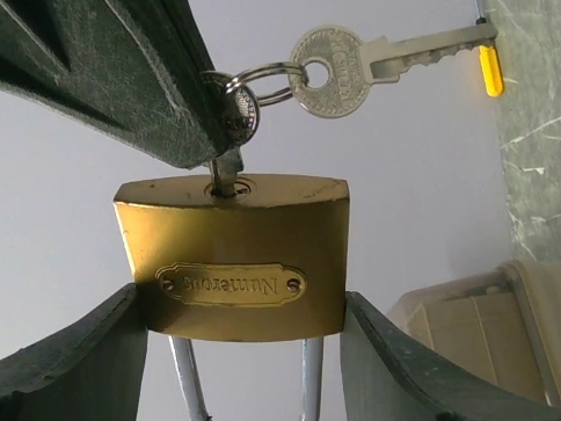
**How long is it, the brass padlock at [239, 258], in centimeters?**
Around 5.5 centimeters long.

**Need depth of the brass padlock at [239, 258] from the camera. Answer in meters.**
It's roughly 0.121 meters from the lens.

